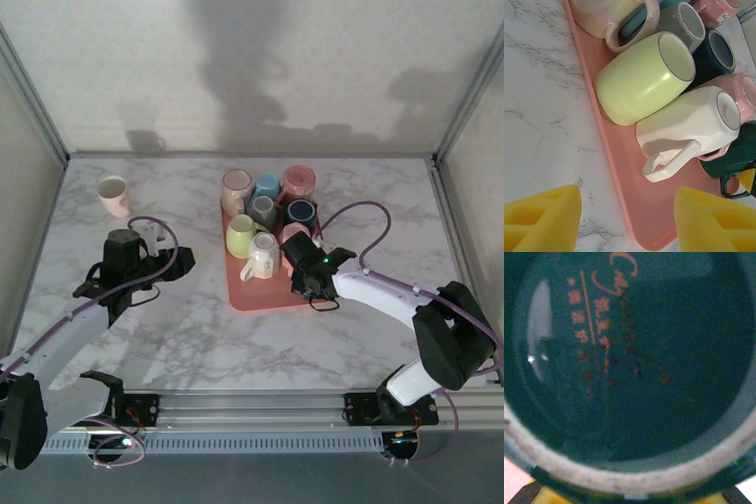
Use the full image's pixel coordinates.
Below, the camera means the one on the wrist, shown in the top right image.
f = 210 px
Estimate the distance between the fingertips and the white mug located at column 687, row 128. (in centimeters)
15.4
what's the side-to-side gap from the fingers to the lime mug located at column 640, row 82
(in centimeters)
right 1.1
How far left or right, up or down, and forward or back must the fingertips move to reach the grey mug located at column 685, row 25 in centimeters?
right 6.3, up 5.8, forward 20.7
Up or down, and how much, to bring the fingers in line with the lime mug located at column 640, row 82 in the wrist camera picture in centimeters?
up 0.9
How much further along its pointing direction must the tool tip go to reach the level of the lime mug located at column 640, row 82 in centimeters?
14.3
